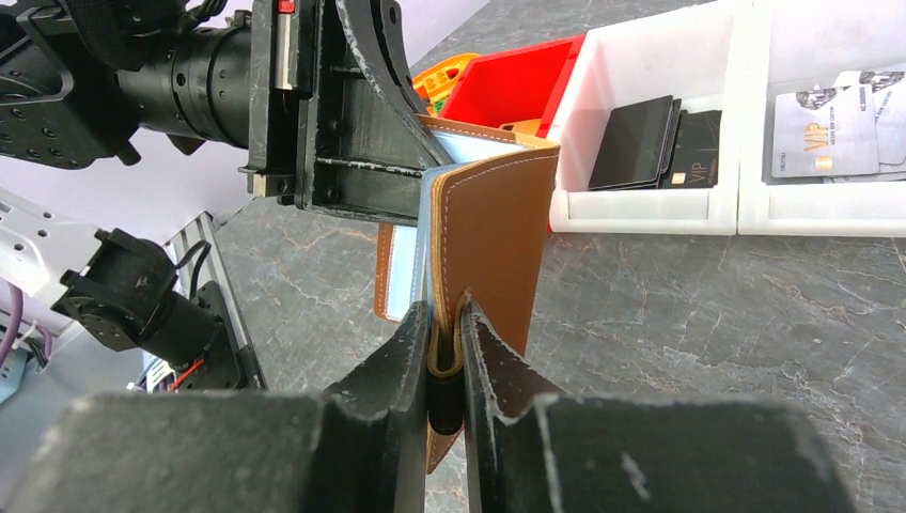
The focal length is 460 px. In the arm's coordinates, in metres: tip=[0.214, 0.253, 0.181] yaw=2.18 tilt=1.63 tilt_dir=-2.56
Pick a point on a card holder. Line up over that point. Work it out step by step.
Card holder: at (470, 251)
Where the gripper would land: (576, 472)
Gap right in the image ~ 0.017 m (measured in the arm's xy plane; from this camera angle, the point appears left of the landing spot)
Gap up in the image ~ 0.003 m
Image right, in the arm's axes = (cos(yaw), sin(yaw)) = (cos(2.18), sin(2.18)) = (-0.572, 0.820)
Image up, in the arm's axes = (-sin(yaw), cos(yaw)) = (-0.820, -0.572)
Move = gap right * image right + gap up * image up = 0.017 * (-0.572, 0.820) + 0.003 * (-0.820, -0.572) = (-0.012, 0.012) m
Goal = tip + move = (0.214, 0.253) + (-0.012, 0.012) = (0.202, 0.265) m
Length of the move = sqrt((-0.012)**2 + 0.012**2) = 0.017 m
Already lined up (within 0.02 m)? 0.017 < 0.02, so yes
